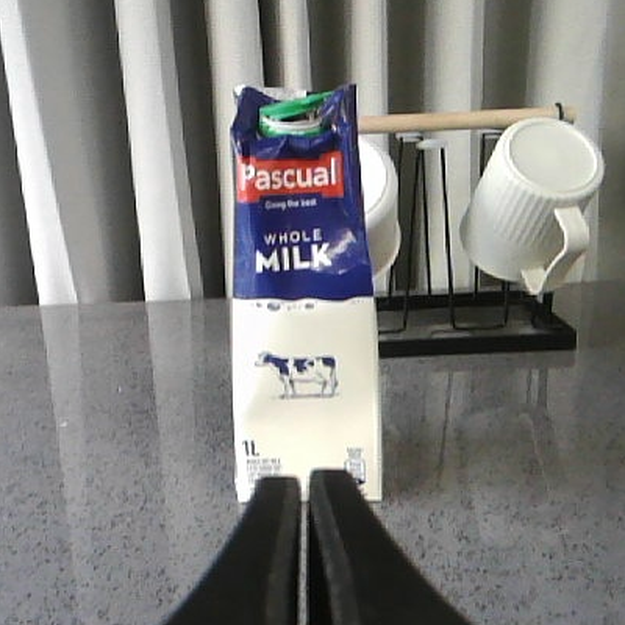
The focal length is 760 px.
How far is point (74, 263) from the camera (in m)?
0.76
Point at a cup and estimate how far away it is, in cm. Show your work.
Position in the image: (525, 232)
Opposite edges: (504, 279), (572, 126)
Span in the image = sqrt((572 - 504)^2 + (279 - 126)^2) = 167 px
True span ≈ 12.0 cm
Depth = focal length * true span / span in the image = 760 * 12.0 / 167 = 54.6 cm
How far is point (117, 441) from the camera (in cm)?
47.4
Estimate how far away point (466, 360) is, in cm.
58.4
